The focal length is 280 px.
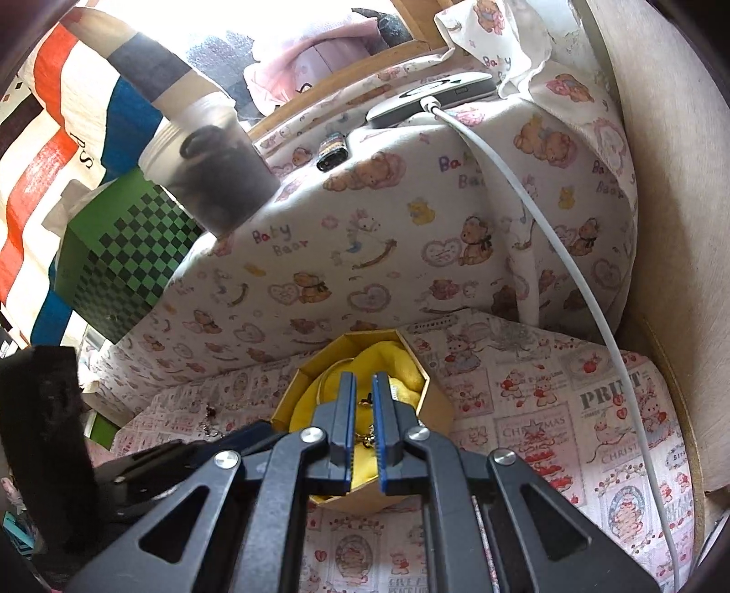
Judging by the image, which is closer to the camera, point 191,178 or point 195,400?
point 191,178

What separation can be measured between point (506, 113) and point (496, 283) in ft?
0.43

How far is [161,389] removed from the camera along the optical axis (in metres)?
0.42

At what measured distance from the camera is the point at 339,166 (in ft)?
0.51

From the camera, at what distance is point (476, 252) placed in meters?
0.18

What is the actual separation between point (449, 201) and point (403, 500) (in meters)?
0.19

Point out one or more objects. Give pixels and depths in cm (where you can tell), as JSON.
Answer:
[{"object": "white cable", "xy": [525, 201]}, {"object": "dark cup", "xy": [219, 183], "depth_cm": 17.7}, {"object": "green checkered box", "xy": [123, 260]}]

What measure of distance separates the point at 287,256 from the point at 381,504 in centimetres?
17.4

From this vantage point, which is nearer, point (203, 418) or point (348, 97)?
point (348, 97)

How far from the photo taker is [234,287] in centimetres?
22.7

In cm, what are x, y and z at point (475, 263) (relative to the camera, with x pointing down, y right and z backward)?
(-3.2, 8.1, -19.0)

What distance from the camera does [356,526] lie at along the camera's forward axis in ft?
0.46

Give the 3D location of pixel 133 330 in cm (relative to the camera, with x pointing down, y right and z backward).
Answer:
(3.1, -31.2, -28.5)

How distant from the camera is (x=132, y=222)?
0.684 feet

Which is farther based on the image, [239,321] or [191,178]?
[239,321]

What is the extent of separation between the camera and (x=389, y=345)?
0.18m

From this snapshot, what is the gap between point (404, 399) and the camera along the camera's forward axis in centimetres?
13.3

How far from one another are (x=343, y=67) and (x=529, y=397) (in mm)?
376
